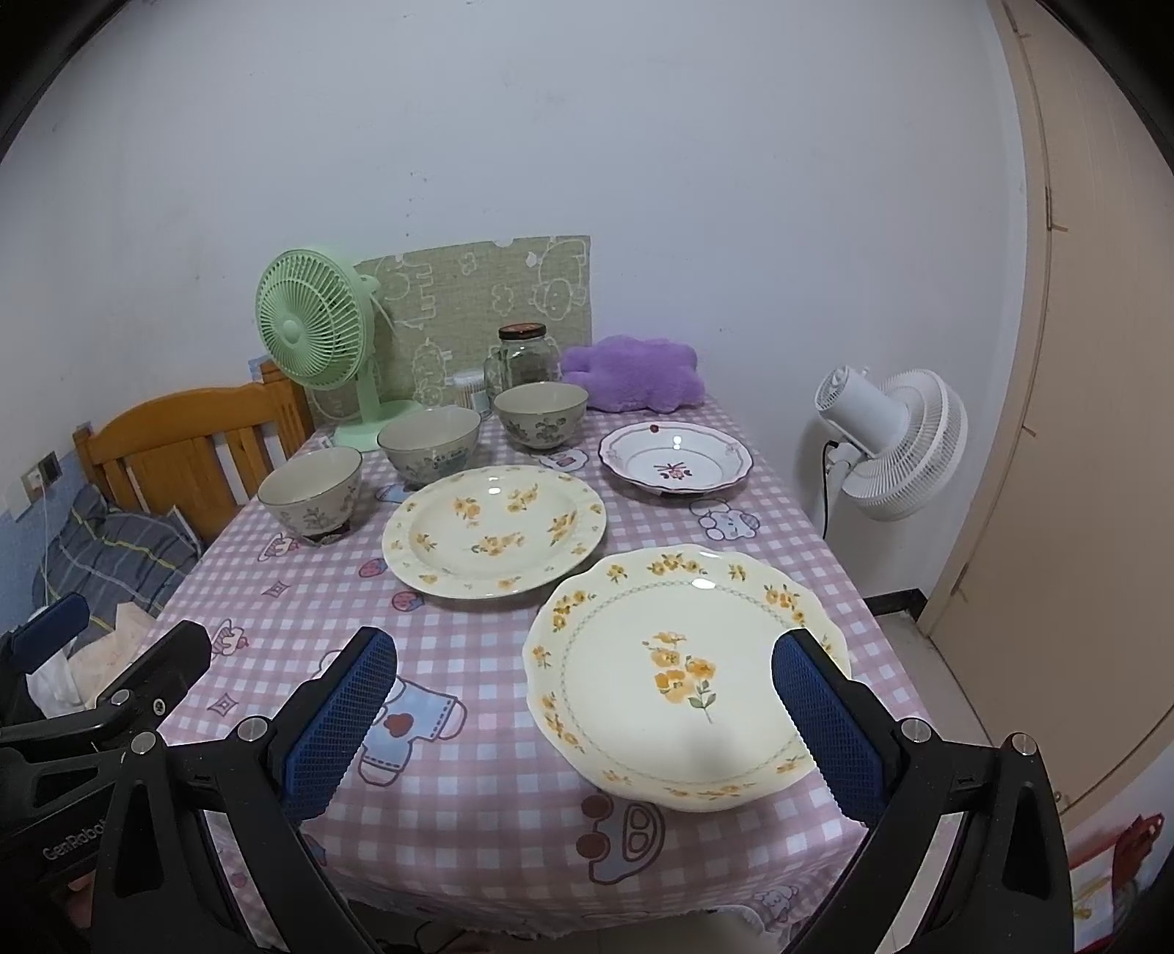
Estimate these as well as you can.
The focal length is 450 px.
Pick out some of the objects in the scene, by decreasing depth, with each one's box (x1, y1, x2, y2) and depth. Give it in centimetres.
1. purple plush cushion: [561, 336, 704, 413], 67.2 cm
2. glass jar: [484, 322, 560, 402], 64.0 cm
3. white electric fan: [815, 365, 968, 528], 59.6 cm
4. white plate with red rim: [599, 420, 753, 494], 54.9 cm
5. ceramic bowl: [377, 405, 481, 484], 54.4 cm
6. ceramic bowl: [494, 382, 588, 449], 52.2 cm
7. green electric fan: [255, 249, 420, 451], 46.7 cm
8. ceramic bowl: [258, 446, 362, 542], 45.7 cm
9. yellow floral plate: [382, 466, 607, 600], 43.5 cm
10. yellow floral plate: [523, 546, 850, 812], 29.0 cm

